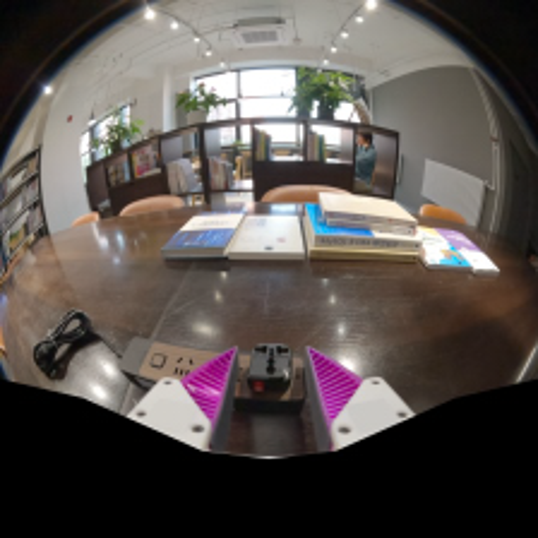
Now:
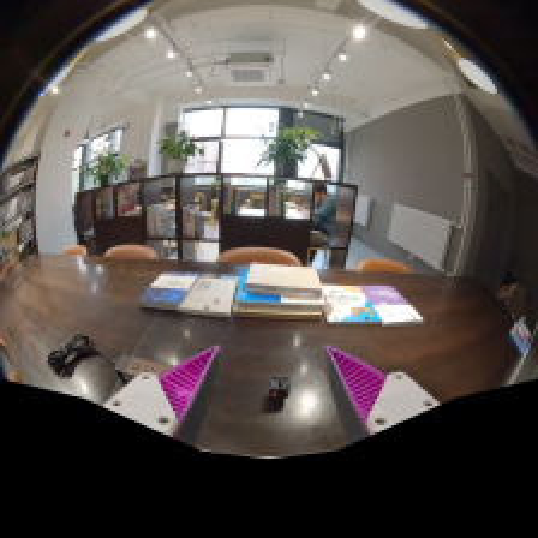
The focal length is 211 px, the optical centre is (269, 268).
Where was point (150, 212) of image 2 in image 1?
[171, 169]
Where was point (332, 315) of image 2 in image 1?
[428, 257]
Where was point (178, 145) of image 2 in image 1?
[195, 100]
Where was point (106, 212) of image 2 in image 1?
[121, 178]
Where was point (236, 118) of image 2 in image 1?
[251, 80]
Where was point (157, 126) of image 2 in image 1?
[167, 96]
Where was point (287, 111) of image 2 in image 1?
[303, 70]
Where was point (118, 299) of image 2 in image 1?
[134, 254]
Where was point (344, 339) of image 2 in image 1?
[450, 286]
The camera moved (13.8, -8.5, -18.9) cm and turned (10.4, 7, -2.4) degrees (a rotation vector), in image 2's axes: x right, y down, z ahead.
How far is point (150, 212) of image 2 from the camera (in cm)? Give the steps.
In image 1: (171, 169)
Lens distortion: too large to triangulate
Depth by eye ≈ 176.5 cm
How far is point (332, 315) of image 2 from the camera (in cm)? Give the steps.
In image 1: (428, 257)
Lens distortion: too large to triangulate
Depth by eye ≈ 64.0 cm
